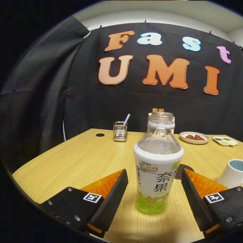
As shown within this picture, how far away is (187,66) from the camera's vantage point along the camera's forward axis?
0.655 meters

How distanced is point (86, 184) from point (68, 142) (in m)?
0.348

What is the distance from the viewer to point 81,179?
24.9 cm

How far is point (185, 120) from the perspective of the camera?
72.7 cm

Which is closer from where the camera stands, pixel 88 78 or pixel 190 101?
pixel 190 101

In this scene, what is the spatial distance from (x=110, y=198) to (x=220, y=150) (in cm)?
56.0

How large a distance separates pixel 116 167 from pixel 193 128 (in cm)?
71.2

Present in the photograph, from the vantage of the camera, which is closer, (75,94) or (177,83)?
(177,83)

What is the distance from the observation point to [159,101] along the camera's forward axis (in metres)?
0.748

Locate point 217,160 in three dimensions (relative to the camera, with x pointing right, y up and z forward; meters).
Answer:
(0.357, -0.179, 0.283)

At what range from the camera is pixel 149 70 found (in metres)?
0.729

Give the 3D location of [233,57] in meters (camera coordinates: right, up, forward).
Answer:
(1.092, 0.874, 0.506)

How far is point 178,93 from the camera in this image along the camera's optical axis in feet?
2.316

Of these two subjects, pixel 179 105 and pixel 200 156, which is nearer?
pixel 200 156

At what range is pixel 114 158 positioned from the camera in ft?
1.282

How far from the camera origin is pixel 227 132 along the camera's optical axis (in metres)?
0.659

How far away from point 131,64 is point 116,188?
884mm
